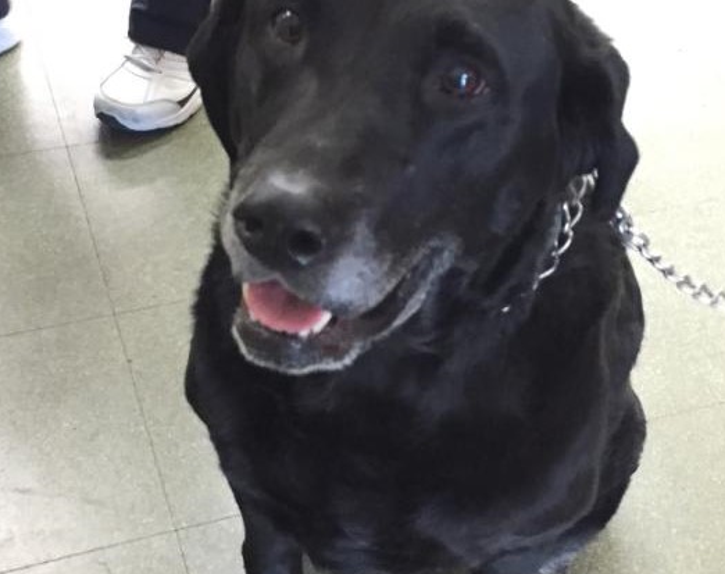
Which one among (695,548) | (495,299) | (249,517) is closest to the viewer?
(495,299)

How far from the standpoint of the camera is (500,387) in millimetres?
1223

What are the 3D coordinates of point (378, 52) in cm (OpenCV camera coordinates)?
(1, -20, 102)

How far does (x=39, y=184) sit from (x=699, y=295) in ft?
3.91

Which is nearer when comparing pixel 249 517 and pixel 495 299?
pixel 495 299

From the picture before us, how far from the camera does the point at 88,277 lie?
2043 mm

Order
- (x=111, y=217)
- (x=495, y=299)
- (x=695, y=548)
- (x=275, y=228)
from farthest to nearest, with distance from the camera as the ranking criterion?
(x=111, y=217)
(x=695, y=548)
(x=495, y=299)
(x=275, y=228)

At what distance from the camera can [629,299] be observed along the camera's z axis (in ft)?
4.74

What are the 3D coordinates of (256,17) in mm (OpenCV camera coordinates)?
(-96, -244, 1107)

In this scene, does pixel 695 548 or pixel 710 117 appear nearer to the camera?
pixel 695 548

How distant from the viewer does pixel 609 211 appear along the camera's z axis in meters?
1.20

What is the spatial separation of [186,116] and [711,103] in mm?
1055

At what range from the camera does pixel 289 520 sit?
132 cm

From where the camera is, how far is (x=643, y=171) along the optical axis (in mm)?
2316

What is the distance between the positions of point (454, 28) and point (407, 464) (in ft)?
1.48

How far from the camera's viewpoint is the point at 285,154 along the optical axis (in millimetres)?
988

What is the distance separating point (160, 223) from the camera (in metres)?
2.14

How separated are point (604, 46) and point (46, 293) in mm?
1198

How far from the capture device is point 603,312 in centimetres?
129

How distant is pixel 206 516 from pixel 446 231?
817 mm

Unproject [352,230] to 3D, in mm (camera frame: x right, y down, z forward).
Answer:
(-8, -46, 983)

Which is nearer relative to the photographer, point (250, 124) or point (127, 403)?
point (250, 124)

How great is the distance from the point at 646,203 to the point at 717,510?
0.67 m
